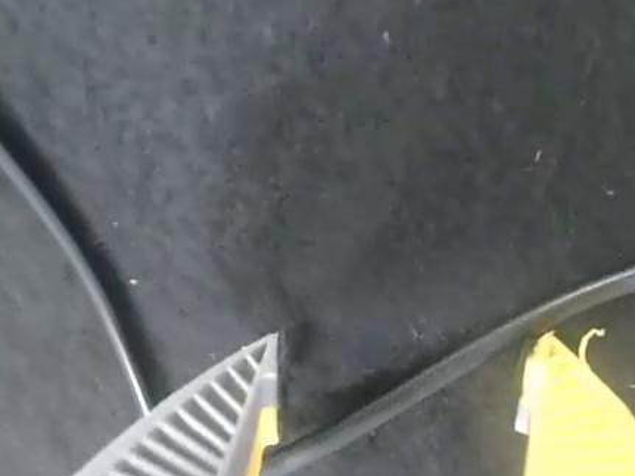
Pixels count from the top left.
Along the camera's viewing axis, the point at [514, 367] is 121 mm out.
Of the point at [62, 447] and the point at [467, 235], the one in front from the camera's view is the point at [467, 235].
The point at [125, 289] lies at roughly 126 mm from the camera.
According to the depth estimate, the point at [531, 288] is 116 mm from the camera.
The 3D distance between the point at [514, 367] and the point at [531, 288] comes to 16 mm.
